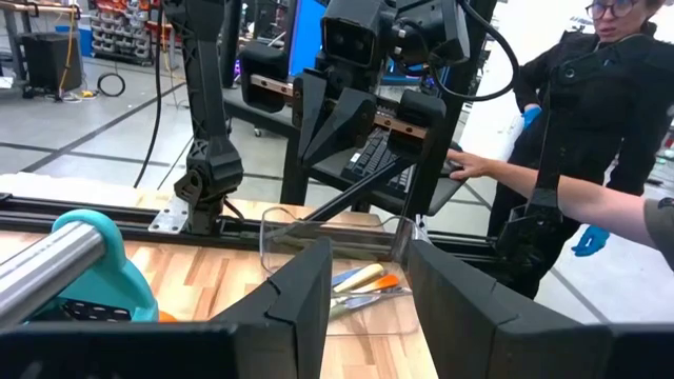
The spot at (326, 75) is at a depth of 297 millimetres.
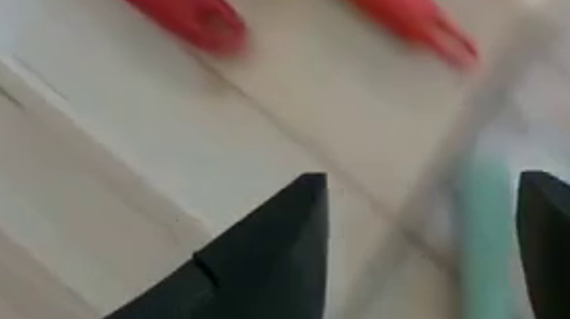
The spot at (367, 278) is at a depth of 230 millimetres.
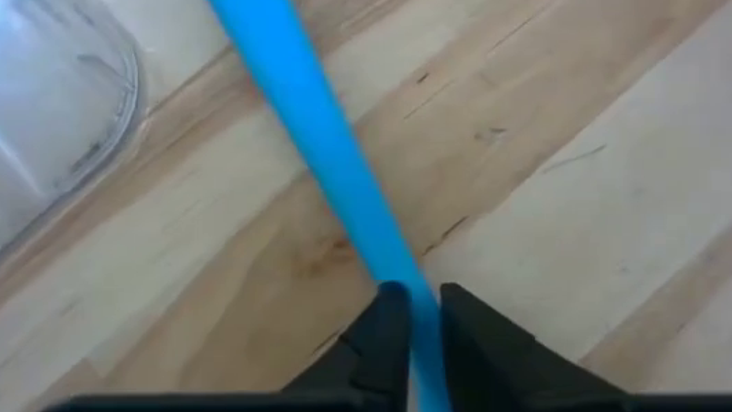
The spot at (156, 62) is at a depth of 136 millimetres.
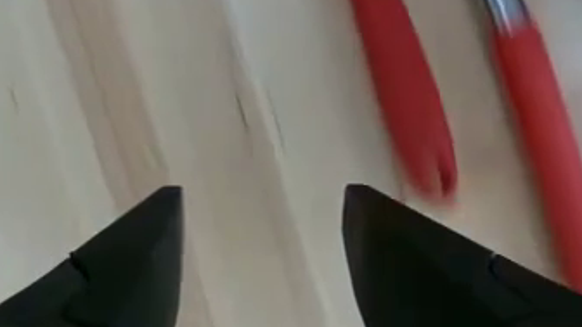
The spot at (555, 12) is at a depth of 236 millimetres.
